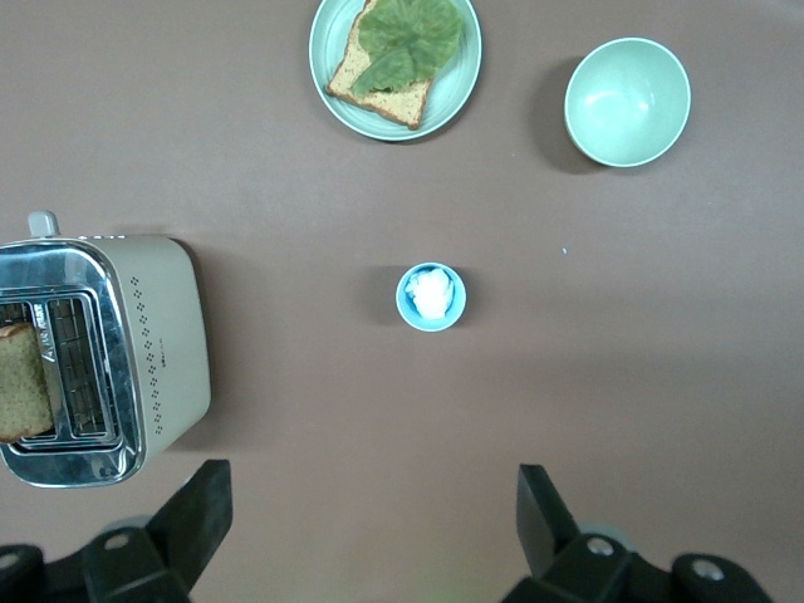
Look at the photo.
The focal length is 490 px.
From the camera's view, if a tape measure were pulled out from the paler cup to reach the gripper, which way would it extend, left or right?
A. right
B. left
B
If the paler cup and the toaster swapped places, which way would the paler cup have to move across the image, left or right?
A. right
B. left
B
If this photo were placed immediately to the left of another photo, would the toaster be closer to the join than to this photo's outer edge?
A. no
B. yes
A
